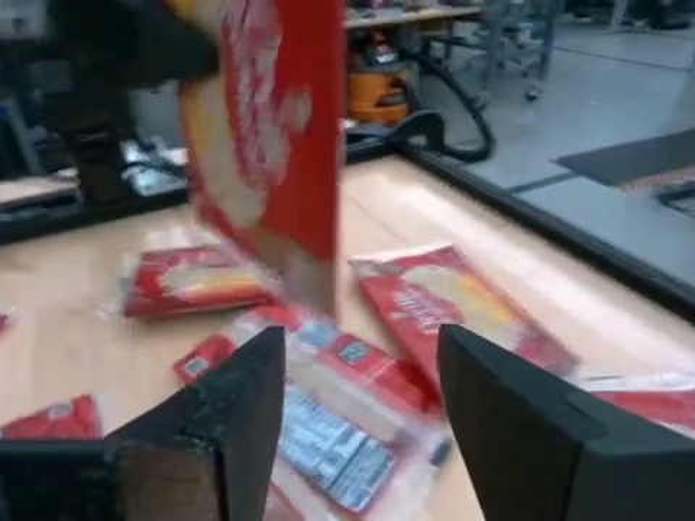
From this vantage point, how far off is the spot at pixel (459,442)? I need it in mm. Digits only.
95
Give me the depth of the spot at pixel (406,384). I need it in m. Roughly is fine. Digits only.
0.30
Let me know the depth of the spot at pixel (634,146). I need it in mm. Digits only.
2905
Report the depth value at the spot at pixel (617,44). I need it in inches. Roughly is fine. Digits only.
202
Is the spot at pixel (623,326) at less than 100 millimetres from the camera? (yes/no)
No
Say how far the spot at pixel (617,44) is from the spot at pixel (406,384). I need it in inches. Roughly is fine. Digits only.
239
